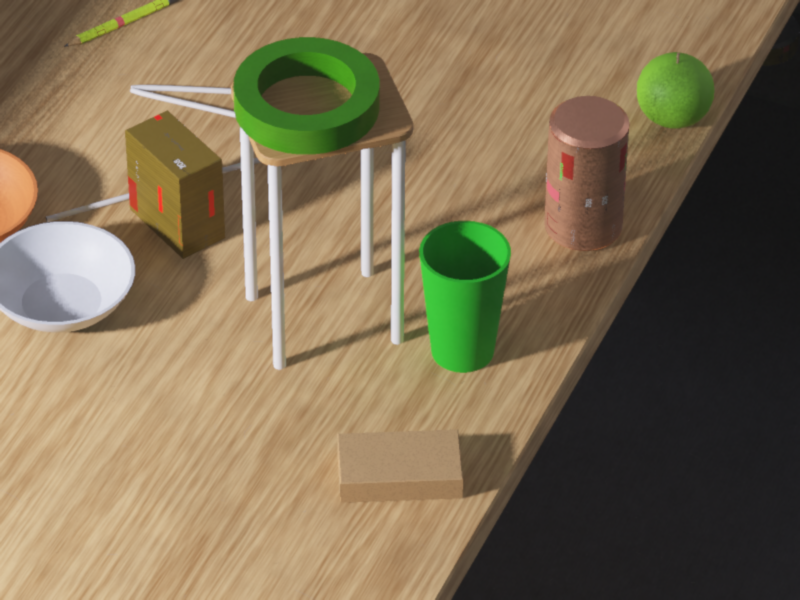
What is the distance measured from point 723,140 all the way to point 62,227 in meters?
1.48

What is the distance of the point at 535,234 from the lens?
2.92 m

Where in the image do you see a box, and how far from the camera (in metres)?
(399,466), 2.692 metres

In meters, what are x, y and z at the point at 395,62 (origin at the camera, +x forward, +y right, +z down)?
(3.086, -0.004, -0.212)

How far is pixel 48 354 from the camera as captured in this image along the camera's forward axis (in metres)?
2.81

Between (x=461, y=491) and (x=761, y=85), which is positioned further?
(x=761, y=85)

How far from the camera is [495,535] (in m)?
3.71

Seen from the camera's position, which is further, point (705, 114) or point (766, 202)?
point (766, 202)

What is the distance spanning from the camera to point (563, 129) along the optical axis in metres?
2.83

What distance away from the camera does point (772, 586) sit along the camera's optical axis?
3662mm

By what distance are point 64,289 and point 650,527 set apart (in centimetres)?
105.1

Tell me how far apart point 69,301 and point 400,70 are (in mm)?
410

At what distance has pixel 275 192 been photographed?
2.67 m

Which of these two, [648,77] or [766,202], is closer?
[648,77]

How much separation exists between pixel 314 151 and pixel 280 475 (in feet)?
0.86

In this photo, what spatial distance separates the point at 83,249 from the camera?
9.439 feet

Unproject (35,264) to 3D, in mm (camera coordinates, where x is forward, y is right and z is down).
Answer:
(2874, -303, -30)

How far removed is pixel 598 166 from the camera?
9.307 ft
